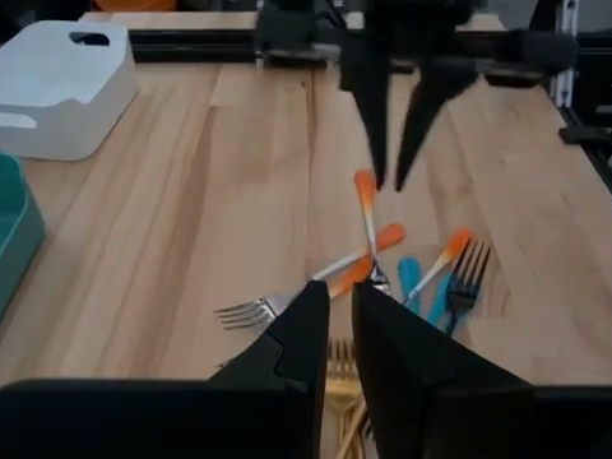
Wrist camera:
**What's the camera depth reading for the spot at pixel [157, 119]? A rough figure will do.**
approx. 0.55 m

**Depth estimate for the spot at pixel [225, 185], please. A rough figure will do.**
approx. 0.46 m

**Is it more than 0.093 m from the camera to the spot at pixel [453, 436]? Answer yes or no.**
no

